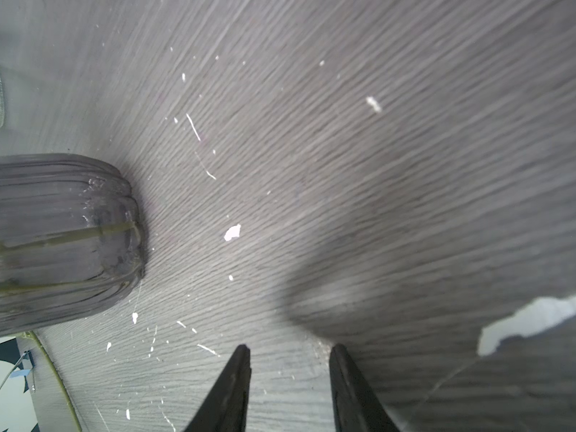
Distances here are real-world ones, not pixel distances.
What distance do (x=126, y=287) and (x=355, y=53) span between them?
18.8cm

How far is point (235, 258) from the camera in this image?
0.400 feet

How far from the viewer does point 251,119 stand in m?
0.106

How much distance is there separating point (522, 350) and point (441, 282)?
24mm

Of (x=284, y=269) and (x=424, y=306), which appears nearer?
(x=424, y=306)

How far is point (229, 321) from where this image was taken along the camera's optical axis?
13.0 centimetres

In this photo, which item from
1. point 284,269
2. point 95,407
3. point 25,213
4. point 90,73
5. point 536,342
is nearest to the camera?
point 536,342

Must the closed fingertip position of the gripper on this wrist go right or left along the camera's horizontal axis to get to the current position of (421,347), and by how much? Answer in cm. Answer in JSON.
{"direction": "right", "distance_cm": 4.2}

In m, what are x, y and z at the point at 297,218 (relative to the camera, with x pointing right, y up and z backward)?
(0.004, -0.001, -0.099)

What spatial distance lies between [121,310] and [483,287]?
24.8 centimetres

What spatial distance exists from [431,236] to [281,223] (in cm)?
5.6

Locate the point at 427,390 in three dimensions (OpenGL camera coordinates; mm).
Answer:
(46, -53, -77)

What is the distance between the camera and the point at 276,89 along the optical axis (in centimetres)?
9.7

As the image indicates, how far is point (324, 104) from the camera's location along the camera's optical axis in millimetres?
87

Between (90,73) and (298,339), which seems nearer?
(298,339)

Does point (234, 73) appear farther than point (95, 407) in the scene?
No

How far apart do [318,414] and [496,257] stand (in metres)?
0.091

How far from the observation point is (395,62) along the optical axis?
0.073 metres

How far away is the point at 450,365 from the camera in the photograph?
0.073 meters

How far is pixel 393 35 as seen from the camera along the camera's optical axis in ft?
0.237

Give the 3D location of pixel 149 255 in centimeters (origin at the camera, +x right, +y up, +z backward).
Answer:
(-9.5, -2.6, -16.9)

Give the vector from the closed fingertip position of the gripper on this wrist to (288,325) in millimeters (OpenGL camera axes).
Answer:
(-1, 5, -14)

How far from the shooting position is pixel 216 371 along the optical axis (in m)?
0.141

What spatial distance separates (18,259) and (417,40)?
0.662 feet

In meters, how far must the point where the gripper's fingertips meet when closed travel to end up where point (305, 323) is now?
0.013

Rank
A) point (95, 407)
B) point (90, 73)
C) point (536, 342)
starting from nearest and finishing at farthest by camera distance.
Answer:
1. point (536, 342)
2. point (90, 73)
3. point (95, 407)

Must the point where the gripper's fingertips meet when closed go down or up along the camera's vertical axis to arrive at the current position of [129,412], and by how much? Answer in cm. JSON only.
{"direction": "down", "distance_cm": 11.8}
